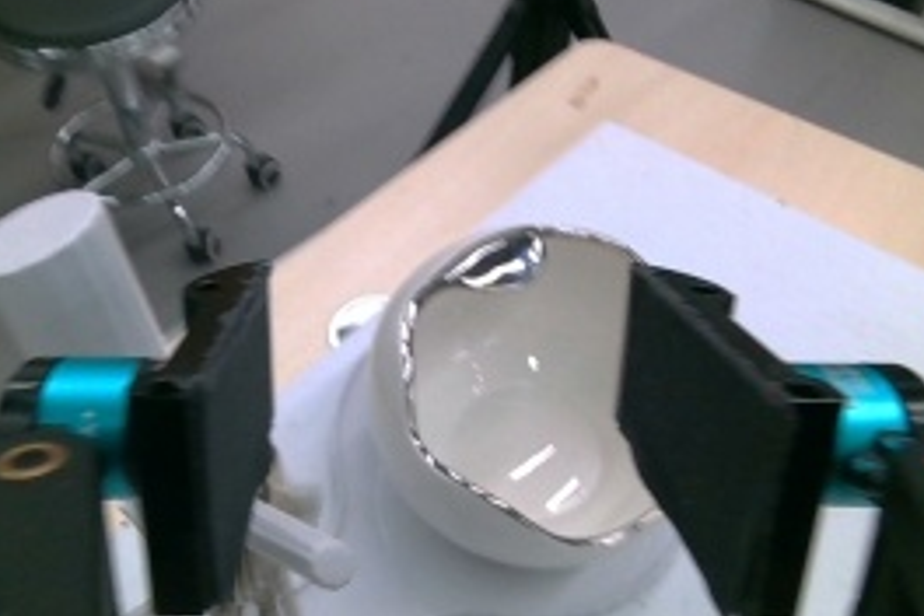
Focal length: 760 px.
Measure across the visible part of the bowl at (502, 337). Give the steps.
Actual size ≈ 12.4 cm
Edges: (497, 233), (521, 564)
Size in pixels = sqrt((521 - 497)^2 + (564 - 233)^2) = 332 px
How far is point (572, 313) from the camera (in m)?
0.32
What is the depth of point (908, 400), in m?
0.07
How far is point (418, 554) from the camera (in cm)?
32.0
